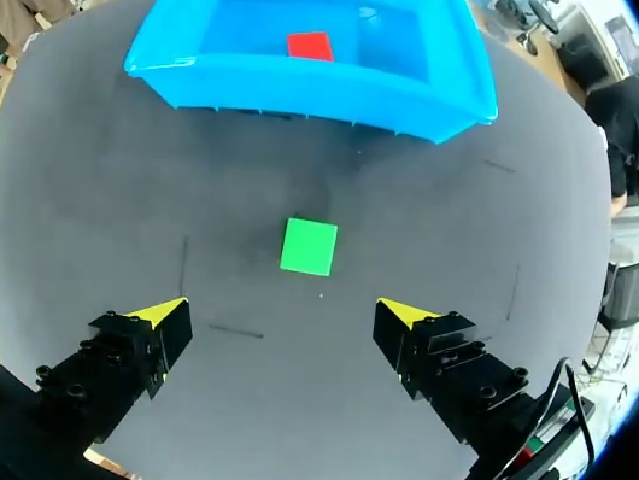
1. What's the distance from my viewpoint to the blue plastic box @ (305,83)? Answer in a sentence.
It's 4.7 inches away.
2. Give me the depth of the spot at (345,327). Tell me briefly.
Roughly 7.1 inches from the viewpoint.
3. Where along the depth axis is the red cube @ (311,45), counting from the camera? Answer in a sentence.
I'd estimate 5.4 inches.
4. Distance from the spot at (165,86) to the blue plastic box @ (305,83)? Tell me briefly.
~3.6 inches
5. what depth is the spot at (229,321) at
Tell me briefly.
Maybe 6.8 inches.
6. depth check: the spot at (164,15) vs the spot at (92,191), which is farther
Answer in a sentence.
I think the spot at (92,191).
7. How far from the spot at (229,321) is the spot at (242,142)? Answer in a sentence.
I get 5.1 inches.
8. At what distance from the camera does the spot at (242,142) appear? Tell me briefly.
Depth: 6.6 inches.
